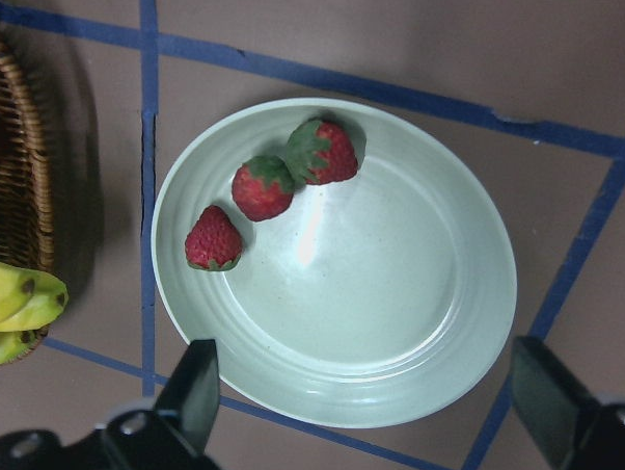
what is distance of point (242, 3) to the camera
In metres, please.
0.225 meters
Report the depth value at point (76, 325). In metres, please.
0.357 meters
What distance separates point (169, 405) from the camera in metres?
0.111 meters
